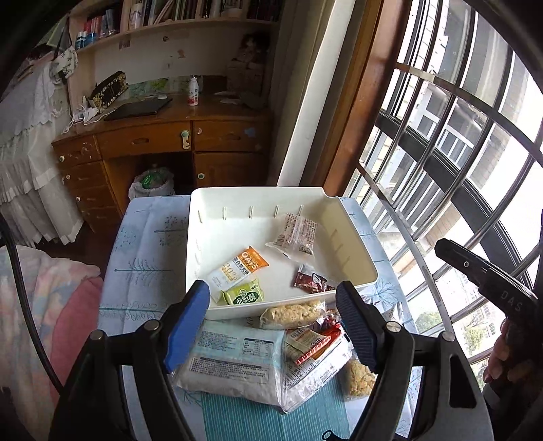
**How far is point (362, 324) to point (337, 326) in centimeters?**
About 26.6 cm apart.

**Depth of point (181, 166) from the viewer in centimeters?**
Point (181, 166) sits about 125.8 cm away.

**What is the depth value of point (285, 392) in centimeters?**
About 21.3 cm.

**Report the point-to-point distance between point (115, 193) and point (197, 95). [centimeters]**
Straight line: 68.2 cm.

